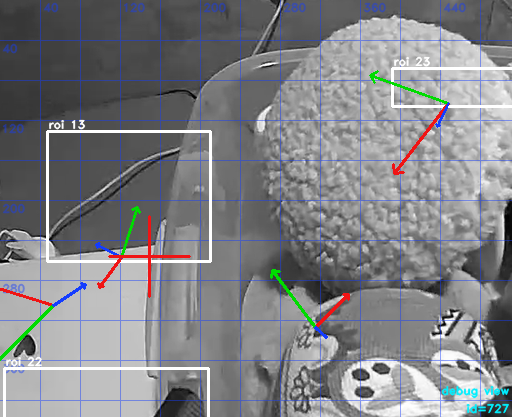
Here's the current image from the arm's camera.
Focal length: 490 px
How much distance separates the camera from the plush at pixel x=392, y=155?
15.0 centimetres
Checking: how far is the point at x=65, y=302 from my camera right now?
43.4 centimetres
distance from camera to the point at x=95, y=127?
95.7 centimetres
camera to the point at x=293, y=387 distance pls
11.6 centimetres
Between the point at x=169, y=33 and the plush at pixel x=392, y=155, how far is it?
86.4 centimetres
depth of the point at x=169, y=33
91.7 centimetres
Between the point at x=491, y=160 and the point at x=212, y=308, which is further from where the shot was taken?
the point at x=212, y=308
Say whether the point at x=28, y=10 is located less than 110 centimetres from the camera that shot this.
yep
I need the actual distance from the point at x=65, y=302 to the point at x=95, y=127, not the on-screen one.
60.0 centimetres
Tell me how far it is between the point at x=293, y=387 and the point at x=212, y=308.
7.1 centimetres
